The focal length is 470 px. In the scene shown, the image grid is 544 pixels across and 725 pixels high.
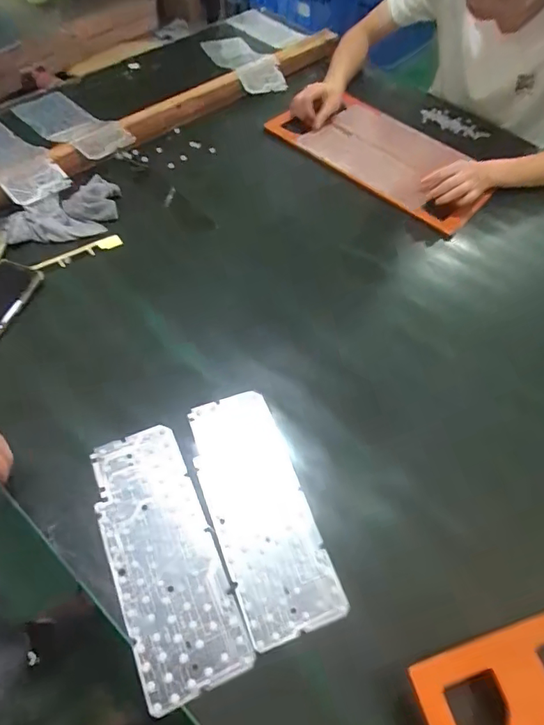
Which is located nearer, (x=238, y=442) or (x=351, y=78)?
(x=238, y=442)

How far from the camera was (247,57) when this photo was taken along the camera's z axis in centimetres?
110.6

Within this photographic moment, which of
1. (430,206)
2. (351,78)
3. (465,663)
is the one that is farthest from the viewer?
(351,78)

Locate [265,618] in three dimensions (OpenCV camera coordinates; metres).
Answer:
(-0.007, 0.269, 0.499)

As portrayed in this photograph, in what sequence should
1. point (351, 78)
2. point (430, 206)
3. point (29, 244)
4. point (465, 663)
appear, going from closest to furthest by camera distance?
point (465, 663), point (29, 244), point (430, 206), point (351, 78)

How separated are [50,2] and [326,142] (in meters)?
0.882

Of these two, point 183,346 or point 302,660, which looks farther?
point 183,346

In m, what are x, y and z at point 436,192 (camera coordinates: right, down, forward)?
(0.292, -0.301, 0.848)

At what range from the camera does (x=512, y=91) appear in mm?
986

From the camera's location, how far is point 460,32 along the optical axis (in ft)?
3.408

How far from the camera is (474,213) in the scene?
875 millimetres

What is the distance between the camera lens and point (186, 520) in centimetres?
54.2

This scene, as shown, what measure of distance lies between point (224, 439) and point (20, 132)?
2.448 ft

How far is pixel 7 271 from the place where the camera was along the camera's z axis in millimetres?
707

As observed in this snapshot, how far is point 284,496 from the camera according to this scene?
1.872ft

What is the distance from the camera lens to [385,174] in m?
1.141

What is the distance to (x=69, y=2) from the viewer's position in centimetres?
120.4

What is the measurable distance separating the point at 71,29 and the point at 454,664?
4.611 ft

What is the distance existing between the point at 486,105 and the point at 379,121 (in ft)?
0.790

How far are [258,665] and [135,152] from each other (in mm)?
863

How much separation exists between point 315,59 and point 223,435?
3.323 ft

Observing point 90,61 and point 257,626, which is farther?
point 90,61

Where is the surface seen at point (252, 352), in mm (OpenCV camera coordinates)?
(-29, -15, 716)
